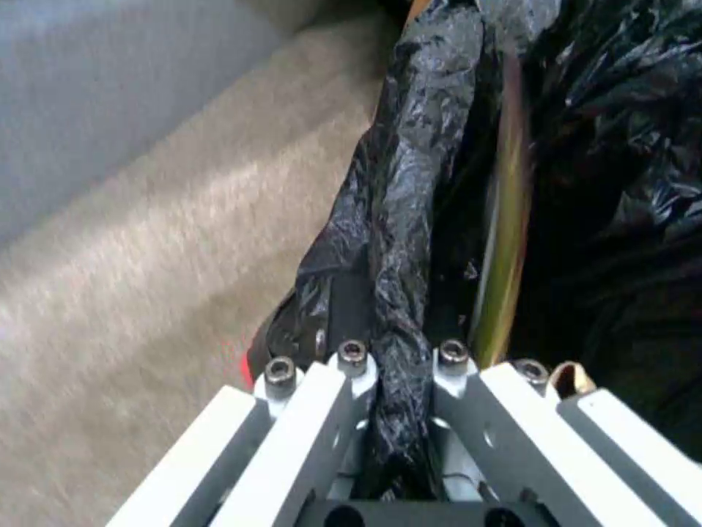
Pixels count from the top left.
Measured in 3D, the distance from the spot at pixel (x=281, y=71) to the spot at pixel (x=182, y=71) is 22.2 centimeters.
Measured in 3D, the distance from the spot at pixel (x=29, y=350) to the spot at pixel (x=36, y=191) is 10.8 centimeters.
Measured in 3D, the distance from the spot at pixel (x=50, y=207) to the spot at pixel (x=100, y=155) is 5.9 centimeters.
Comparing the spot at pixel (x=182, y=71) and the spot at pixel (x=36, y=191), the smaller distance from the camera belongs to the spot at pixel (x=36, y=191).
Checking the spot at pixel (x=100, y=155) against the spot at pixel (x=29, y=350), the one with less depth is the spot at pixel (x=29, y=350).
Seen from the camera, of the spot at pixel (x=281, y=71) and the spot at pixel (x=50, y=207) the further one is the spot at pixel (x=281, y=71).
From the viewpoint of this photo, the spot at pixel (x=78, y=133) is 32.8 centimeters away.
